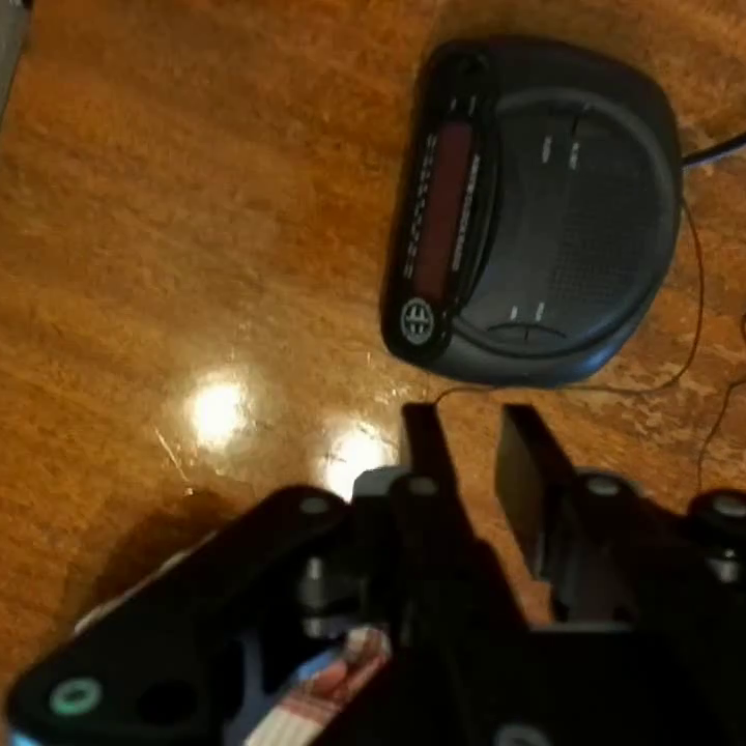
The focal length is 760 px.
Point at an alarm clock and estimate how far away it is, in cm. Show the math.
Position in the image: (583, 217)
Endpoints: (508, 386), (568, 45)
Size in the image = √((568 − 508)² + (386 − 45)²) = 346 px
True size ≈ 13.3 cm
Distance from the camera = focal length × true size / size in the image = 760 × 13.3 / 346 = 29.2 cm
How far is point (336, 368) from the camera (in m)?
0.36
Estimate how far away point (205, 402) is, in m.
0.36
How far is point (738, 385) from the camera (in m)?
0.36
